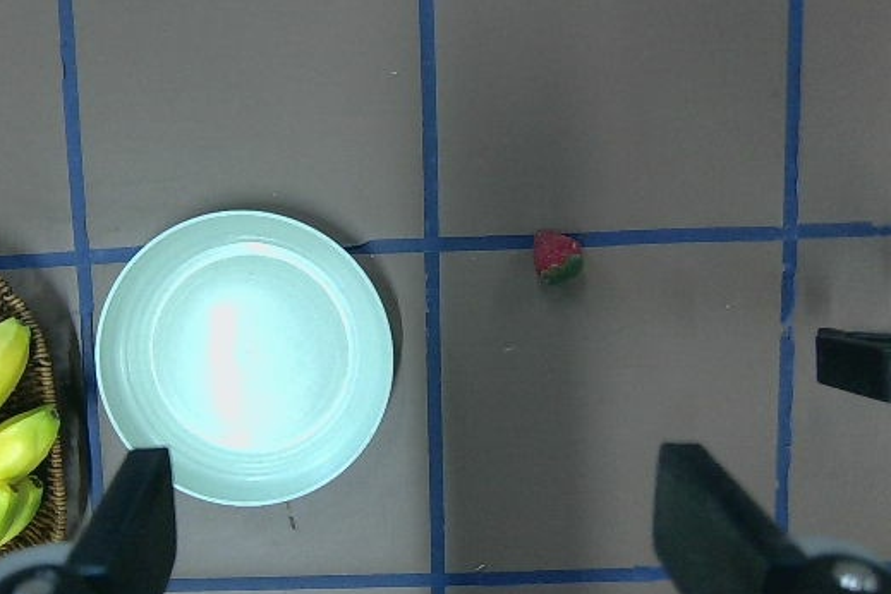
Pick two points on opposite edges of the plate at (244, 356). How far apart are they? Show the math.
Real span: about 19.8 cm
Edges: (129, 261), (361, 450)
Span in the image = sqrt((361 - 129)^2 + (450 - 261)^2) = 299 px
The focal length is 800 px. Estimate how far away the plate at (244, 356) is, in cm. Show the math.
Distance from the camera = focal length * real span / span in the image = 800 * 19.8 / 299 = 53.0 cm
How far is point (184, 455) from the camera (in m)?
0.547
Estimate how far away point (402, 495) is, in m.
0.561
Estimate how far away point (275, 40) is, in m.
0.530
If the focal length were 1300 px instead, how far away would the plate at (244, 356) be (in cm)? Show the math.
Distance from the camera = focal length * real span / span in the image = 1300 * 19.8 / 299 = 86.1 cm
